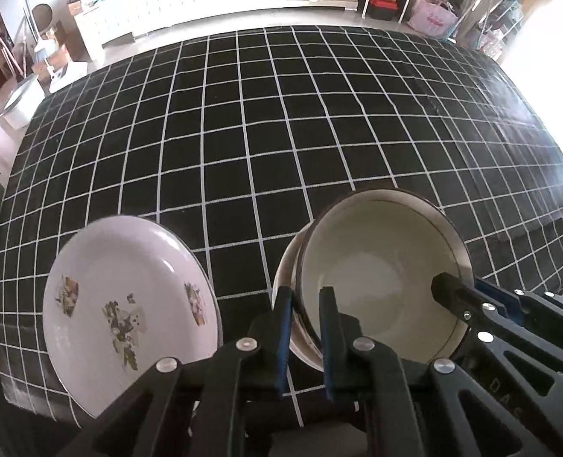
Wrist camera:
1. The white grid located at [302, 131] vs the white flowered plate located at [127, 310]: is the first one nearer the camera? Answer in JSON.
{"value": false}
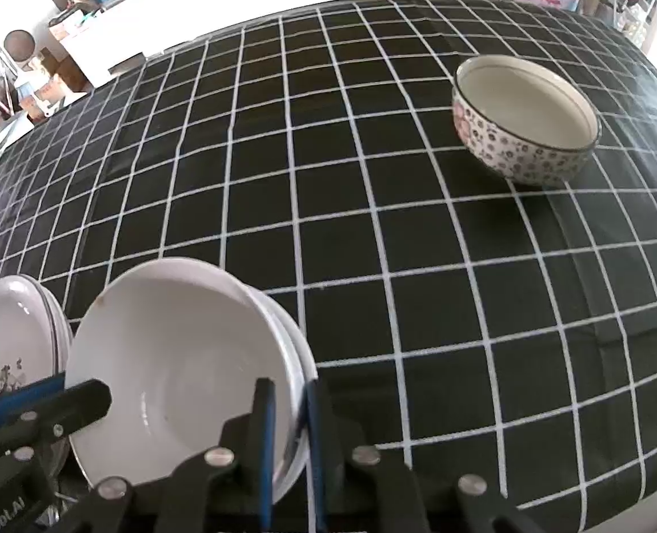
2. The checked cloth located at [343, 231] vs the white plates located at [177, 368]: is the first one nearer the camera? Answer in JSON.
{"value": false}
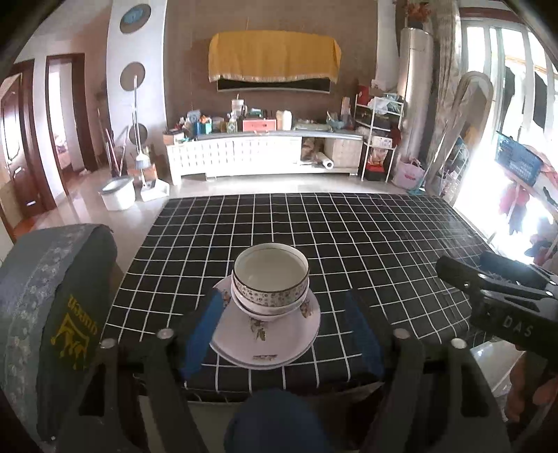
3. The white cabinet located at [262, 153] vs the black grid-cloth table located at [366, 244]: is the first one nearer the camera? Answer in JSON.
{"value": false}
